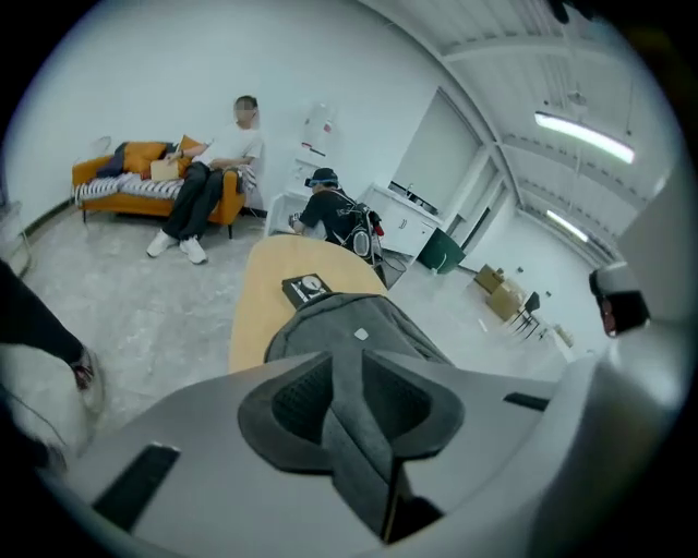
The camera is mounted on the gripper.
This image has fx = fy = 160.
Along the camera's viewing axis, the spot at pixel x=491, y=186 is 2.56 m out.
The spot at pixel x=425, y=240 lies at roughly 2.09 m from the camera.
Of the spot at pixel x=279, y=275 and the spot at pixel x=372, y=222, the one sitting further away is the spot at pixel x=372, y=222.
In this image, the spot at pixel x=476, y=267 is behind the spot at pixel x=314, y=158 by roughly 2.89 m.
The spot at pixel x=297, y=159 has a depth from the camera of 1.15 m.
